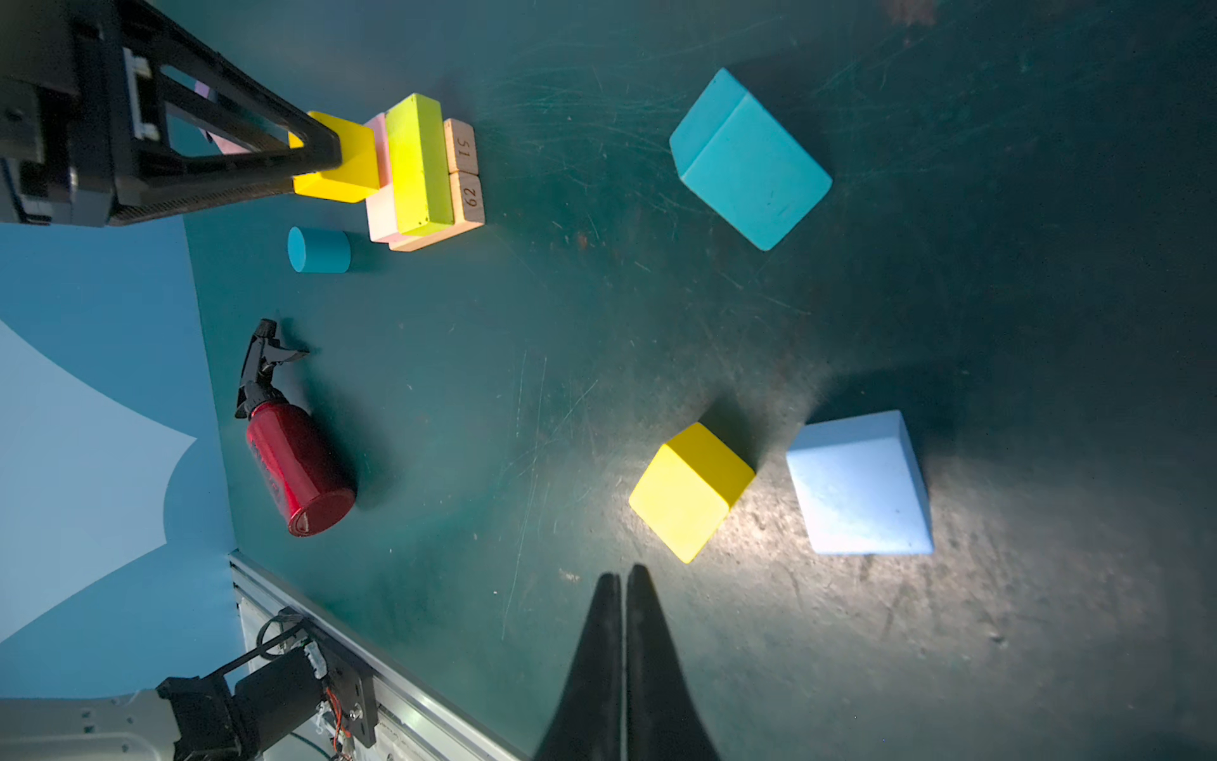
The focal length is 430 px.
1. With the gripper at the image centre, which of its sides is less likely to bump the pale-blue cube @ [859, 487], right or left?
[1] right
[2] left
[2]
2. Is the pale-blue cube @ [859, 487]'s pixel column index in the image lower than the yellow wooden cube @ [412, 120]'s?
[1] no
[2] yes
[1]
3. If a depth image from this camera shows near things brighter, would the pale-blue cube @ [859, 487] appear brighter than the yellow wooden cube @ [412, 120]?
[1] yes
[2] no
[1]
